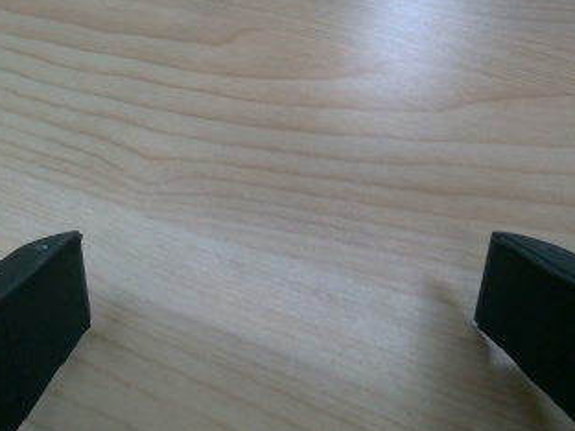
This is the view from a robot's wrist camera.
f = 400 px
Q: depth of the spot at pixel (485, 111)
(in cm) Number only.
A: 13.6
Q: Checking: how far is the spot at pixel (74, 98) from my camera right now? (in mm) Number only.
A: 128
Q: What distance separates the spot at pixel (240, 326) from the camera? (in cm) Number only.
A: 9.7
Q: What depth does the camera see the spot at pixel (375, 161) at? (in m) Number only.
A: 0.124
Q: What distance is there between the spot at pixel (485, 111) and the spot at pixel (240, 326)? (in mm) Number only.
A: 105
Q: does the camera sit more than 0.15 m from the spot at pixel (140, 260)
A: No
